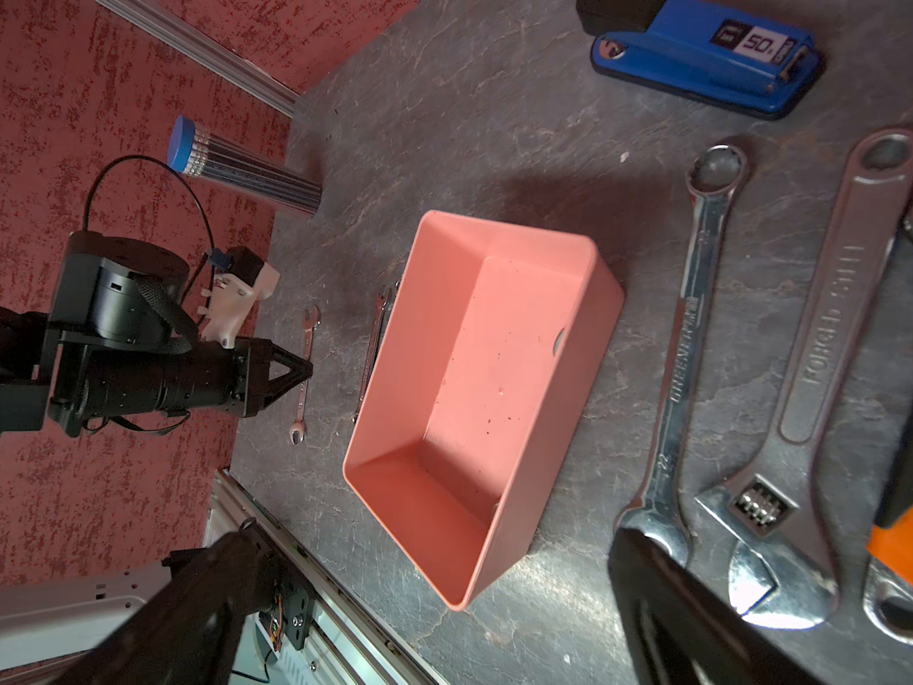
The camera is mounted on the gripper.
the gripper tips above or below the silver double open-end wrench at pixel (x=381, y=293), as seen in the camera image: below
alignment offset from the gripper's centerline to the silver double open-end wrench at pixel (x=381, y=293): 5.9 cm left and 8.4 cm down
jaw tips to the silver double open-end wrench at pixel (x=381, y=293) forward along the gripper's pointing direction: 39.4 cm
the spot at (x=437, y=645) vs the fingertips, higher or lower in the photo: lower
